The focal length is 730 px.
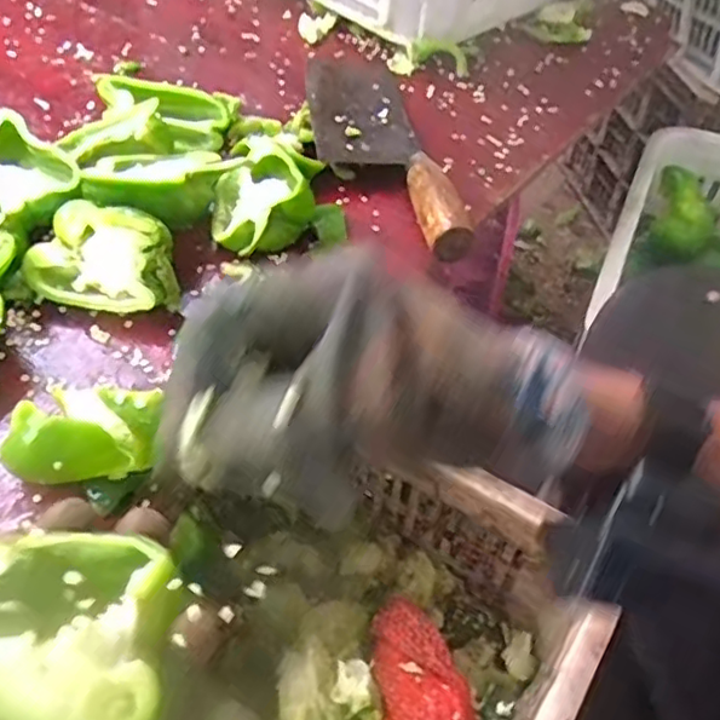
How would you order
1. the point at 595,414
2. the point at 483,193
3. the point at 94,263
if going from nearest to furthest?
the point at 595,414 < the point at 94,263 < the point at 483,193

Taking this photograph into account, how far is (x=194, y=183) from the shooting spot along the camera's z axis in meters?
0.47

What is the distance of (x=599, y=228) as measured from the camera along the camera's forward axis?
39.90 inches

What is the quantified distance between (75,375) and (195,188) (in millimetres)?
144

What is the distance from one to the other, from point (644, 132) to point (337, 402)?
2.612 feet

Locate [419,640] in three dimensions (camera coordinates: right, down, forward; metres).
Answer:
(0.034, 0.161, 0.417)

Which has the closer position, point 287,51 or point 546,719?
point 546,719

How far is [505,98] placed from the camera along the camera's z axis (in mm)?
608

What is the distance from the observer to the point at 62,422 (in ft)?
1.14

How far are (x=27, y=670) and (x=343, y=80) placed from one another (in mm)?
515

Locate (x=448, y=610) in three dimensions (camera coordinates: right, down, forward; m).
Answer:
(0.067, 0.191, 0.554)

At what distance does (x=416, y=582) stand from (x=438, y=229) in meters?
0.26

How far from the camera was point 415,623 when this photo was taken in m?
0.43

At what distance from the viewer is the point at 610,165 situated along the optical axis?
0.97 metres

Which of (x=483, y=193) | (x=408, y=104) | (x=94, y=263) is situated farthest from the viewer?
(x=408, y=104)

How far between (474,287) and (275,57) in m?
0.27

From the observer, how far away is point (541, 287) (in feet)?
3.18

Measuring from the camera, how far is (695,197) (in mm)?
669

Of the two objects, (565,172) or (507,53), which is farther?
(565,172)

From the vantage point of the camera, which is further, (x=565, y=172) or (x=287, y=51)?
(x=565, y=172)

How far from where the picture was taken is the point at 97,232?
1.433 ft

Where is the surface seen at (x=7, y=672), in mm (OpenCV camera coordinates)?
(-106, 94, 221)

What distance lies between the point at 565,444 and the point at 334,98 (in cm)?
43.2
